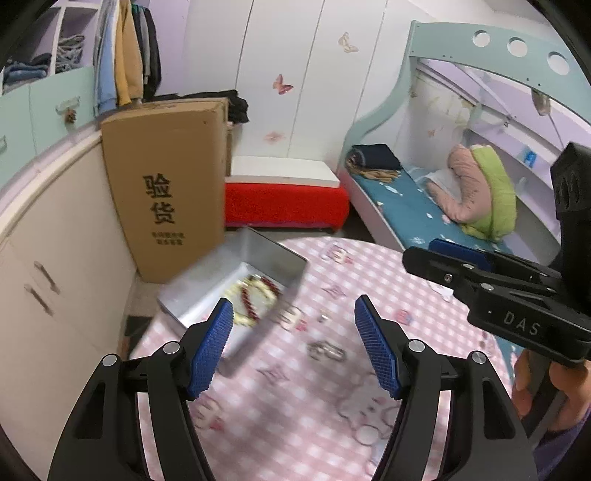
Operator: How far does pixel (389,232) lie from the point of view of this shot (cm)? A rough figure will do. Answer in a sentence.
Robot: Seen from the camera, pixel (389,232) lies at a depth of 104 centimeters.
Operator: Seen from the camera, which is farther off, pixel (167,245) or pixel (355,224)? Answer in a sentence.
Robot: Of pixel (167,245) and pixel (355,224), the camera is farther from pixel (355,224).
Operator: Please report how much more distance separates the camera from pixel (269,62) than from pixel (160,330). [cm] A rough figure will do. Answer in a sentence.
Robot: How much farther pixel (269,62) is than pixel (160,330) from the camera: 78 centimeters.
Operator: How far into the scene is pixel (357,434), counting from the camera (cm)? A rough figure will do. Answer in a sentence.
Robot: Pixel (357,434) is at a depth of 17 centimeters.
Operator: From the camera, how far is pixel (215,80) (cm)? A rough figure will do. Answer in a sentence.
Robot: Relative to the camera, pixel (215,80) sits at a depth of 102 centimeters.
Operator: how far away is pixel (357,434) from pixel (160,330)
[cm] A rough figure will do. Answer in a sentence.
Robot: The estimated distance from pixel (357,434) to pixel (160,330) is 25 centimeters.
